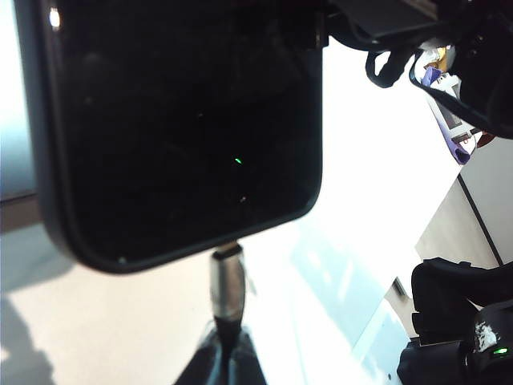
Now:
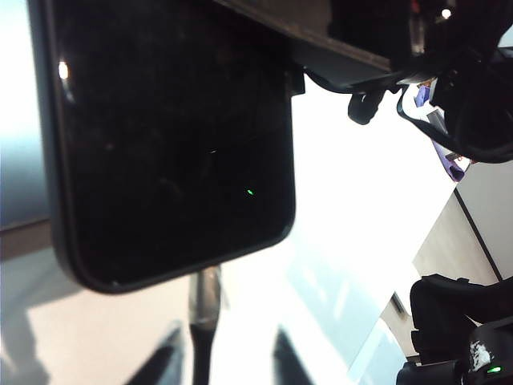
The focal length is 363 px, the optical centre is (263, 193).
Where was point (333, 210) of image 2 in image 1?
[338, 193]
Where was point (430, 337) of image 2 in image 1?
[431, 319]
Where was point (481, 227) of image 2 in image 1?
[483, 211]
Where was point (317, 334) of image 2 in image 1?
[322, 314]
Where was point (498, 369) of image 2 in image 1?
[505, 350]
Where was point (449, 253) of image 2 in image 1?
[450, 237]
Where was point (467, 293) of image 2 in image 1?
[468, 276]
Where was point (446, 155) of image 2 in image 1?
[453, 137]
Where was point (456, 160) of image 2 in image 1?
[462, 142]
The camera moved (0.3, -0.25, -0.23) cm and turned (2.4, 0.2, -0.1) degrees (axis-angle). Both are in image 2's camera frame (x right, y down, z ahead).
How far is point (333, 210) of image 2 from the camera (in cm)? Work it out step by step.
Same point in image 1: (338, 193)
Lens distortion: small
With the camera's turn undone = (338, 193) rotated by (-2.4, -0.2, 0.1) degrees = (337, 208)
Parallax in x = 337 − 333 = 4 px, too small to triangulate
Depth by eye ≈ 41.2 cm
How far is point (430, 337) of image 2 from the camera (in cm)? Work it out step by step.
Same point in image 1: (431, 319)
Lens distortion: small
With the camera's turn undone = (431, 319) rotated by (-2.4, -0.2, 0.1) degrees = (432, 336)
Parallax in x = 432 − 430 = 2 px, too small to triangulate
Depth by eye ≈ 136.6 cm
